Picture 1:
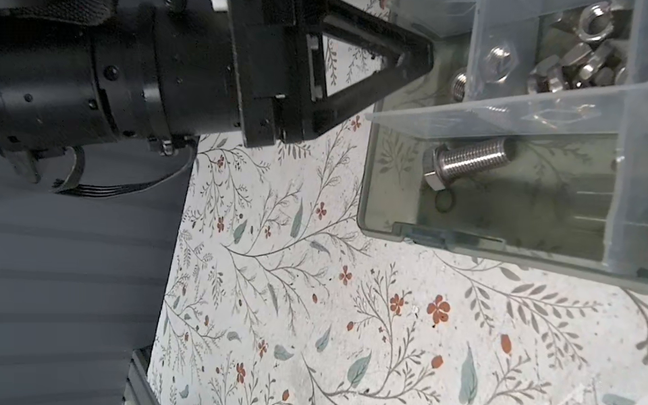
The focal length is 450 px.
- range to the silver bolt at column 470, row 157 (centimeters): 25.4
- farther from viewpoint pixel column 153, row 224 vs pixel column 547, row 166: pixel column 153, row 224
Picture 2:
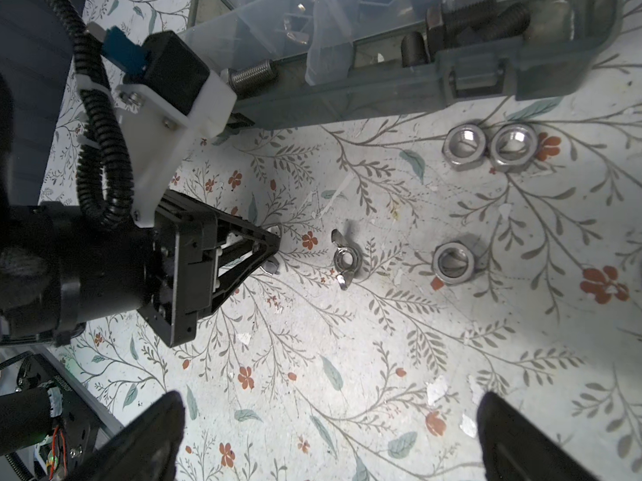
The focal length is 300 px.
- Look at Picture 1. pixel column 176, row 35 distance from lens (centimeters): 20.2
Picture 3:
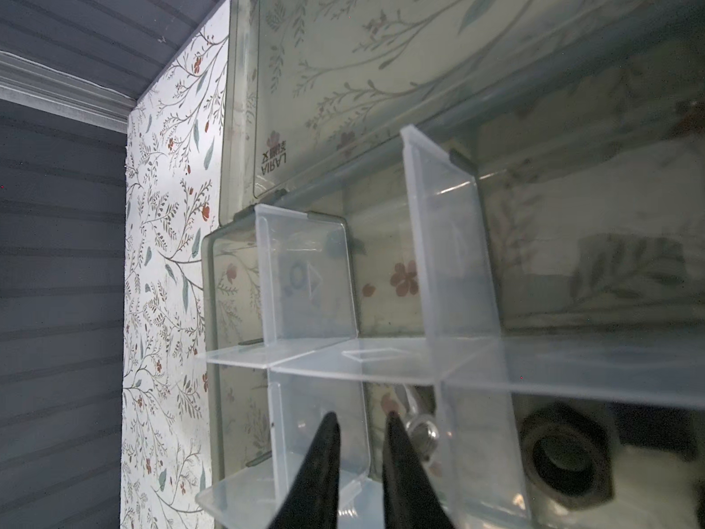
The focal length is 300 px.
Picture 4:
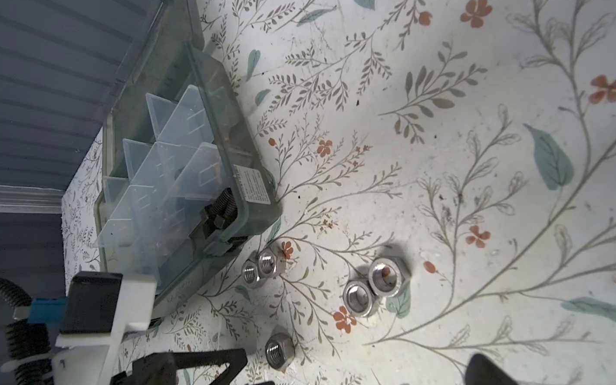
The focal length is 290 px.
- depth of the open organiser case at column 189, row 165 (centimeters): 25.3
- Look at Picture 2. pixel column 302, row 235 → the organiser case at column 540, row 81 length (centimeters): 17.6
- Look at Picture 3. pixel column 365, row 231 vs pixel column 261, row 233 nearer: pixel column 261, row 233
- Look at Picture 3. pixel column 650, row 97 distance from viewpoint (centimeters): 8.7
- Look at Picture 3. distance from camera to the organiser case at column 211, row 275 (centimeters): 18.2
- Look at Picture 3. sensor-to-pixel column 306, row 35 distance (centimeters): 19.5
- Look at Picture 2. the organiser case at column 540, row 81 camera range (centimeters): 14.6
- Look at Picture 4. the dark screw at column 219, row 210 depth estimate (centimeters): 29.7
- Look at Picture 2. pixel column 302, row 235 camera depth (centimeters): 24.3
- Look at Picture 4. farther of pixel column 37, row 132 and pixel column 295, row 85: pixel column 37, row 132
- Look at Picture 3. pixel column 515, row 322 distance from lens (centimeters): 11.1
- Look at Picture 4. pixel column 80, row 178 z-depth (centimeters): 68.2
